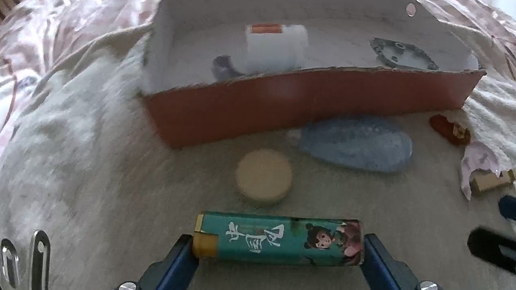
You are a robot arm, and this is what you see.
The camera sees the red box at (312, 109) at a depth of 15.2 cm.
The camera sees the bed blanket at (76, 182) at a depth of 13.1 cm.
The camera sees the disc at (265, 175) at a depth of 13.5 cm.
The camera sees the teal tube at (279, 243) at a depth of 10.7 cm.
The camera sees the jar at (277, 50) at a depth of 16.0 cm.
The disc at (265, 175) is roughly 3.1 cm across.
